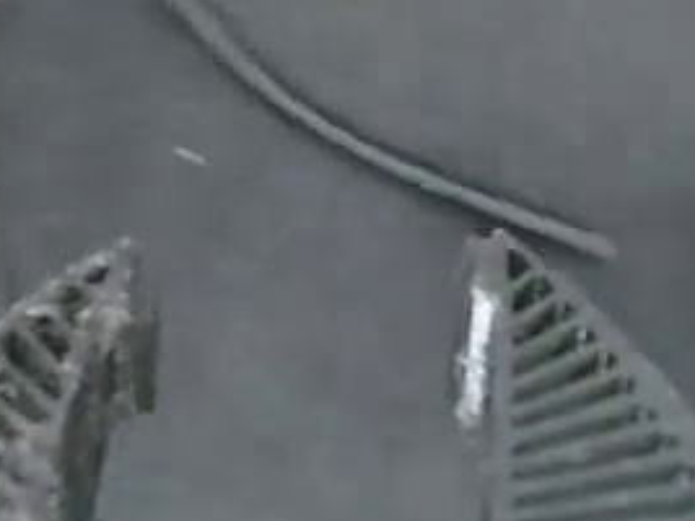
Point 338,286 to point 1,486, how far (cm)? Digits only.
Answer:
10
If you stretched a string from point 55,312 straight to point 405,239, how long would it be (cm)? Digits only.
Answer:
8
What's the z-distance of point 366,301 from the camera (cm)? Digits only.
Answer:
19
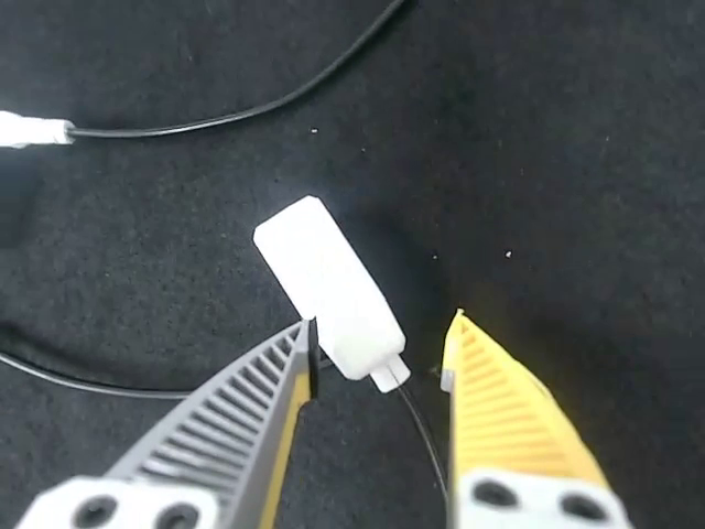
Point 455,195 to point 588,112, how far (cm)? Digits only.
Answer:
5
If you stretched a string from point 584,122 straight to point 469,163, how long would it be (cm)? Digits only.
Answer:
4
What's the z-distance of point 702,148 from the camera (cm)? Digits only.
Answer:
15
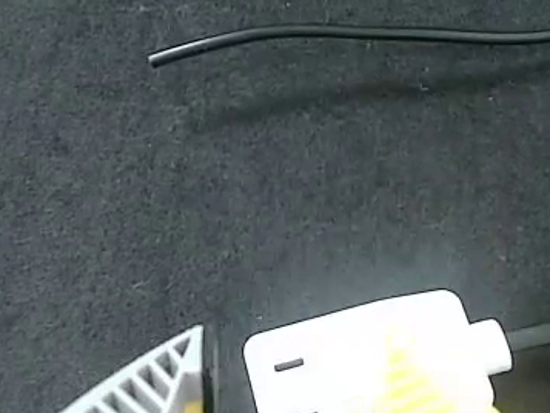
The white outlet socket at 316,395 to point 415,97, how far (cm)? Digits only.
Answer:
9
If you stretched a string from point 305,201 straight to point 368,31, how long would it be (cm)? Digits only.
Answer:
5
What's the z-distance of the white outlet socket at 316,395 from the camera (cm)? Digits only.
Answer:
14
